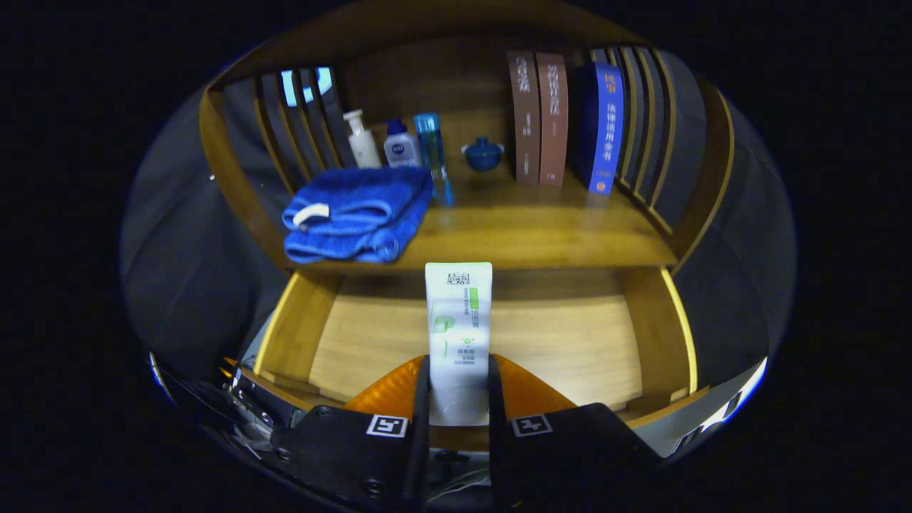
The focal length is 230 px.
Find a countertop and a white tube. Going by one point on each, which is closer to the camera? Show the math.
Countertop: pixel (527, 242), depth: about 24.9 cm
White tube: pixel (458, 335), depth: about 13.0 cm
Depths: 13.0 < 24.9
Answer: white tube
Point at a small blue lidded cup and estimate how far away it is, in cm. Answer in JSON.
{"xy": [483, 153], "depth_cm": 34.2}
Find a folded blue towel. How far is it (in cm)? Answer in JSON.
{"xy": [356, 214], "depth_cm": 24.1}
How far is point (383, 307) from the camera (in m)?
0.352
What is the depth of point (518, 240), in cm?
25.3
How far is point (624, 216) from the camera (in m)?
0.265
